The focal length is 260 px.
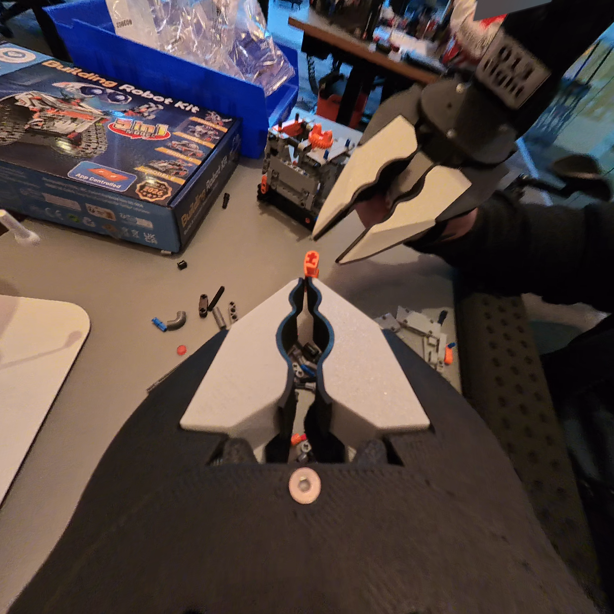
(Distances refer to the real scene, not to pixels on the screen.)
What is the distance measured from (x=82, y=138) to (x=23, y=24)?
3183mm

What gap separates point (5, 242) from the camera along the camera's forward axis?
253 millimetres

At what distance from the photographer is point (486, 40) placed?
3.620ft

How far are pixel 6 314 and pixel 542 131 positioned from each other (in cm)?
481.2

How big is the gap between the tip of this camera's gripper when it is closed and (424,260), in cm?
29.5

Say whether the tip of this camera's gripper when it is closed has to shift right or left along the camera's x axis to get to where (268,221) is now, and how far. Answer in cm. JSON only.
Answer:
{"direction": "left", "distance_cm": 5.4}

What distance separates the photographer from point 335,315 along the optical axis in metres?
0.103

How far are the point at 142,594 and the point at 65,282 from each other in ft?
0.986

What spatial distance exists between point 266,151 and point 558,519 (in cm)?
45.4

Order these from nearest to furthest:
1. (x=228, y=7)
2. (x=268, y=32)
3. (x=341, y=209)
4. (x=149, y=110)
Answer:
(x=341, y=209) < (x=149, y=110) < (x=228, y=7) < (x=268, y=32)

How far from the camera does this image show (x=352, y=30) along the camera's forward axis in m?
1.242

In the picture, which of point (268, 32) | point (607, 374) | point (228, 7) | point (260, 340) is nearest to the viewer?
point (260, 340)

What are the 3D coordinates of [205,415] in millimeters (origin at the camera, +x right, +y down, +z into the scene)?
(-26, 28, 66)

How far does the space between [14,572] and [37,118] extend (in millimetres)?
387

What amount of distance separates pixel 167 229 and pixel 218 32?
34.3cm

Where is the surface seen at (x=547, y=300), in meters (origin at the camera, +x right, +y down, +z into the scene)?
(0.319, -0.009, 0.343)

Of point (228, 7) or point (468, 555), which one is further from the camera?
point (228, 7)

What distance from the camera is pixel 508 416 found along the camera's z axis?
0.252 meters

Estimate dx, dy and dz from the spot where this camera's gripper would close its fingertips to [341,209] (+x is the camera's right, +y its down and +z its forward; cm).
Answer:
(2.0, -4.2, 0.0)

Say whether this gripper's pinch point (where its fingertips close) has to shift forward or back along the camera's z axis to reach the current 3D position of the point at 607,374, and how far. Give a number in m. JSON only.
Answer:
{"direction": "forward", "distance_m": 0.100}

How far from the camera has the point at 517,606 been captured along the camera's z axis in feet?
0.120

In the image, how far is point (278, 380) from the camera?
0.247 ft

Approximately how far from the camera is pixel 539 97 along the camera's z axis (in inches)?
6.22

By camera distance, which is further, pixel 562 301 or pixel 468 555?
pixel 562 301

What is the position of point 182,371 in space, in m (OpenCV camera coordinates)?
(-0.038, 0.020, 0.078)

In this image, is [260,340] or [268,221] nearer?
[260,340]

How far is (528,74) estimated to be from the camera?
15.2 centimetres
